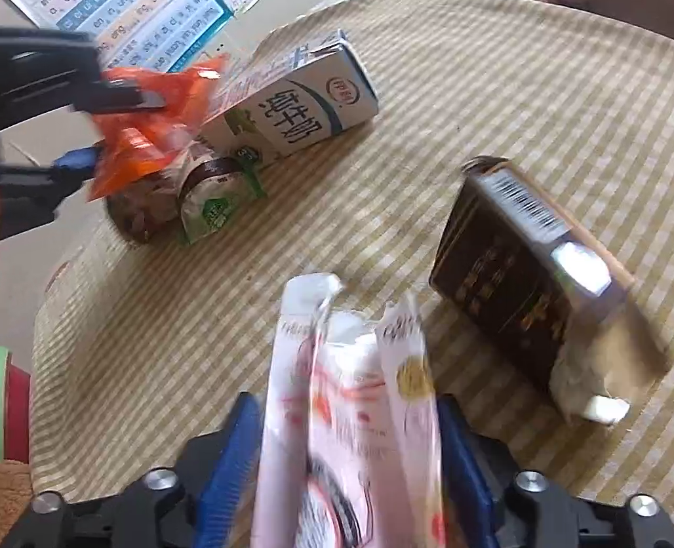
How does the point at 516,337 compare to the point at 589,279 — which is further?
the point at 516,337

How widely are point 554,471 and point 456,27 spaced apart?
0.963 ft

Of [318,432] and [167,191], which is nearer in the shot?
[318,432]

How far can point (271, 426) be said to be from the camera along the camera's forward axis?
4.47 inches

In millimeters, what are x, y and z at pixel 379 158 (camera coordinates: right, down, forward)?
(23, -64, 214)

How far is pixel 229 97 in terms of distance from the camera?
0.757ft

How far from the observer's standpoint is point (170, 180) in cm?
24.7

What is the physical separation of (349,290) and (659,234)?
13.6 cm

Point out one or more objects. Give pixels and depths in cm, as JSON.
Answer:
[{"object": "small lidded cup", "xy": [214, 191], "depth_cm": 22.9}, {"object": "milk carton", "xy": [292, 112], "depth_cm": 22.5}, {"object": "dark box", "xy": [509, 282], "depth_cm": 10.8}, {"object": "orange wrapper", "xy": [135, 151], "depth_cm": 18.6}]

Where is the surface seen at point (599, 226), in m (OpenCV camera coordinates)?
(0.105, -0.021, 0.136)

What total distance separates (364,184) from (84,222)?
2.142 ft

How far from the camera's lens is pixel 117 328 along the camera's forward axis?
256mm

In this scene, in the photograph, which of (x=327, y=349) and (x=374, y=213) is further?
(x=374, y=213)

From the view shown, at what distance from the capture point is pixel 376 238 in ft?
0.610

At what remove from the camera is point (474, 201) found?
0.110m

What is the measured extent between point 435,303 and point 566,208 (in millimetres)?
70

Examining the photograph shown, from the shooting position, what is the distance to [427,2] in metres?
0.291

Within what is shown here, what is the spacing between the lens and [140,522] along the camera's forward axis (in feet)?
0.193
